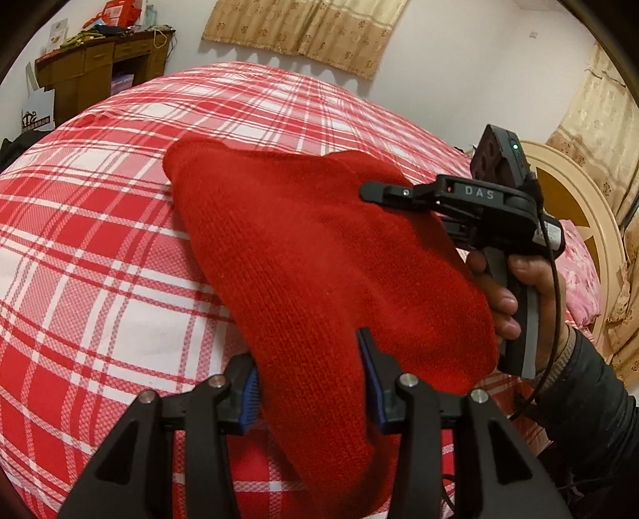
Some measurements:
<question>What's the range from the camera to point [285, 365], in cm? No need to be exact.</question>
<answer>9</answer>
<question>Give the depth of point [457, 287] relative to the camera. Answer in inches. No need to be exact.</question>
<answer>6</answer>
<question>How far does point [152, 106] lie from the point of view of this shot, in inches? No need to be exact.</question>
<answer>11</answer>
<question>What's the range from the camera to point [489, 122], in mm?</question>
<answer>1337</answer>
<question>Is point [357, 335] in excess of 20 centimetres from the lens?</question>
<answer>Nope</answer>
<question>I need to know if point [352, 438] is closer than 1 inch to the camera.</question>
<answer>Nope</answer>
